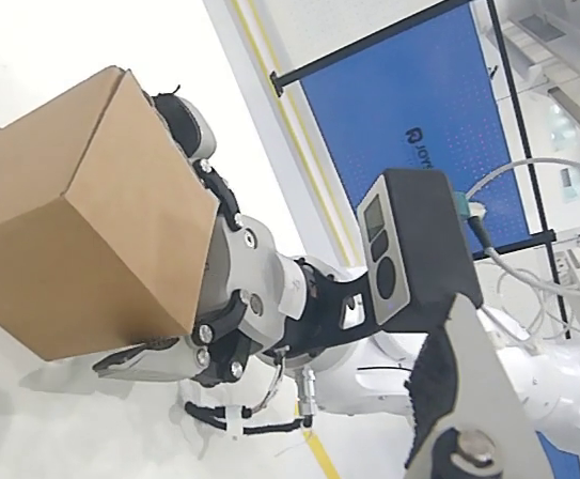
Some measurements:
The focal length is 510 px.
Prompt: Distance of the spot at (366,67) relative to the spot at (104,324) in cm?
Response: 301.3 centimetres

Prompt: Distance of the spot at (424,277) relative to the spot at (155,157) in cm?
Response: 11.8 centimetres

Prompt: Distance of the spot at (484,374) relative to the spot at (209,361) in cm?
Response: 15.8 centimetres

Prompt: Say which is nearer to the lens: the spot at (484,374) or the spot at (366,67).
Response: The spot at (484,374)

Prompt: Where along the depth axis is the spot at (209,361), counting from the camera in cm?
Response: 24.3 centimetres

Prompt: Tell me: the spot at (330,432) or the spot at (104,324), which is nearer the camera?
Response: The spot at (104,324)

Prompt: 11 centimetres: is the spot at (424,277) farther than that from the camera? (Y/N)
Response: Y

